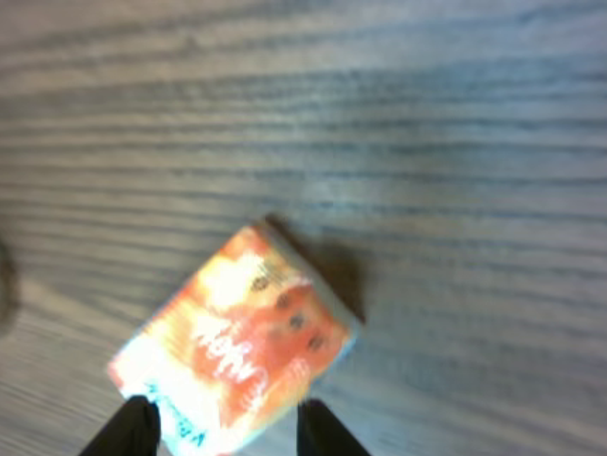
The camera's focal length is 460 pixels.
* **the orange packet offset from the gripper tips along pointing direction (cm):** 4.5
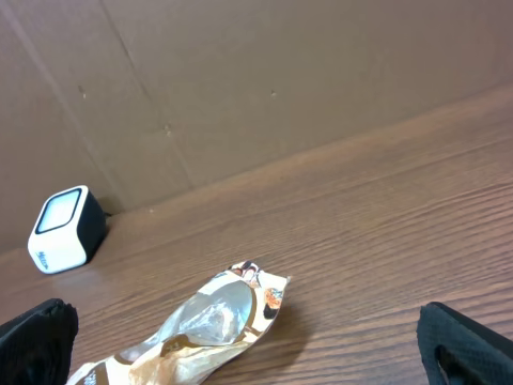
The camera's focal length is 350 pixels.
* **the packet offset from the gripper tips along pointing direction (cm):** 13.3
